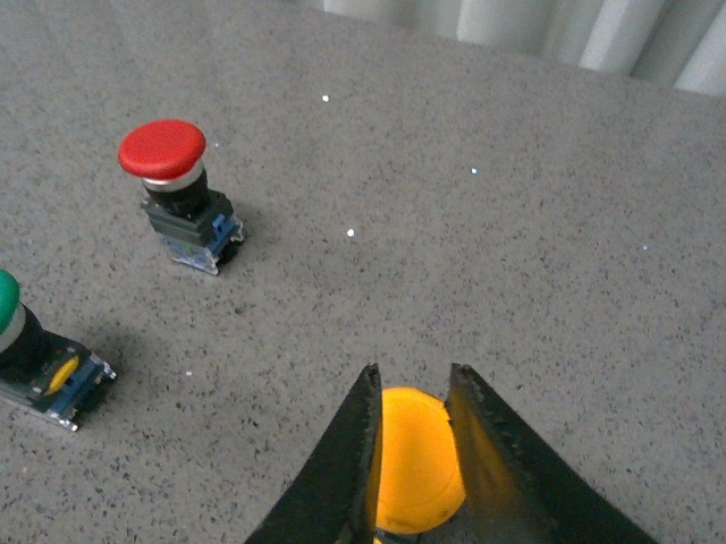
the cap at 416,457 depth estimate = 12.5 centimetres
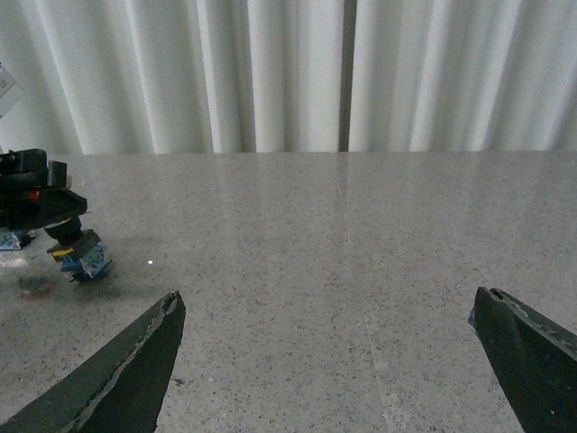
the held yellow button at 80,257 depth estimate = 32.3 centimetres
